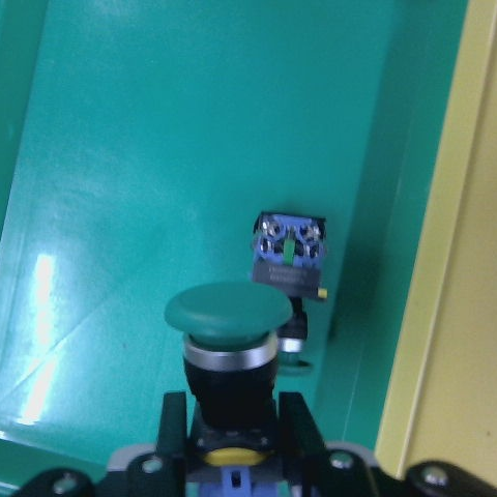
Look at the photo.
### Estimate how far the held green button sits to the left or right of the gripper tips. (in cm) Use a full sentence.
The lateral offset of the held green button from the gripper fingertips is 0.3 cm to the left.

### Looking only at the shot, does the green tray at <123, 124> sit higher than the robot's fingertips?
Yes.

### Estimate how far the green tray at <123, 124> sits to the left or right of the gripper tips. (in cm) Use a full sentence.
The lateral offset of the green tray at <123, 124> from the gripper fingertips is 5.3 cm to the left.

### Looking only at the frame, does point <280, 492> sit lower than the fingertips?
Yes.

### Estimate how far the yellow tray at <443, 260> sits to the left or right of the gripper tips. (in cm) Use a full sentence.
The lateral offset of the yellow tray at <443, 260> from the gripper fingertips is 10.5 cm to the right.

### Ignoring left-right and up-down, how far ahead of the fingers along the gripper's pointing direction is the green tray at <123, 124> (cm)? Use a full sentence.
To be level with the green tray at <123, 124>, the gripper must still advance 12.3 cm.

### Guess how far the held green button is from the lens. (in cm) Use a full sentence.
Seen from the camera, the held green button lies at a depth of 14.1 cm.

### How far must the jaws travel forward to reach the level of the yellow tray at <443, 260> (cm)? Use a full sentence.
Counting only the direction the gripper points, the yellow tray at <443, 260> is ahead of the jaw tips by 7.3 cm.

